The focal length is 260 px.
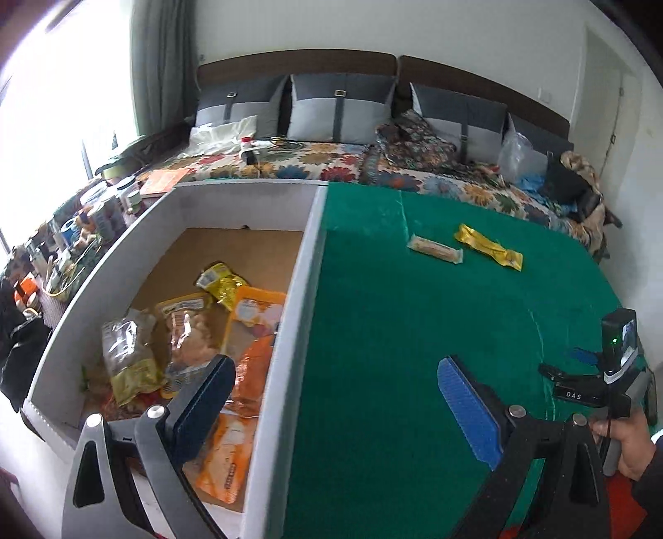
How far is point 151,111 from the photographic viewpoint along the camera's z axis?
40.14 inches

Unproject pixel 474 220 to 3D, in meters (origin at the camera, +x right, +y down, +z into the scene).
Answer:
(0.353, -0.161, 0.565)

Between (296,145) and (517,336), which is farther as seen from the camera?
(296,145)

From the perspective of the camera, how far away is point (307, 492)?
0.605 feet

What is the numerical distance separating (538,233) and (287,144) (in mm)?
1164

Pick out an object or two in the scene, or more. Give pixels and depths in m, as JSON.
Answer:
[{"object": "orange-and-white pack", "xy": [259, 309], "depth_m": 0.306}, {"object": "small yellow foil pack", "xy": [221, 285], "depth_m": 0.342}, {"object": "pale wrapped bar", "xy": [435, 248], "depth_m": 0.443}, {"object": "long yellow packet", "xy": [489, 246], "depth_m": 0.456}, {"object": "green cloth", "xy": [394, 331], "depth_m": 0.326}, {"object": "white box", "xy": [286, 331], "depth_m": 0.208}]

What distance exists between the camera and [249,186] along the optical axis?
0.389 meters

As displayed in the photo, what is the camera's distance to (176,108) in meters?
1.162

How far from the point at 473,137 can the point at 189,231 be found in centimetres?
141.5

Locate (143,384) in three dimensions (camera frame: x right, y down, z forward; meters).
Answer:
(-0.204, 0.106, 0.203)

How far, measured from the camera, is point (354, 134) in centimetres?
115.5

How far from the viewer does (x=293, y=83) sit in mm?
1092

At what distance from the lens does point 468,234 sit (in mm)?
474

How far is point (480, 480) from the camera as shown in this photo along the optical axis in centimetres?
18.3

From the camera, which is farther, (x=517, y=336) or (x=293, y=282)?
(x=517, y=336)

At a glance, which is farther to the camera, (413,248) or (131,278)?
(413,248)

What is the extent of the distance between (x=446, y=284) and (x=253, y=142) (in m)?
1.138

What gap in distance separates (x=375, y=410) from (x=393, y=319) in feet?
0.428
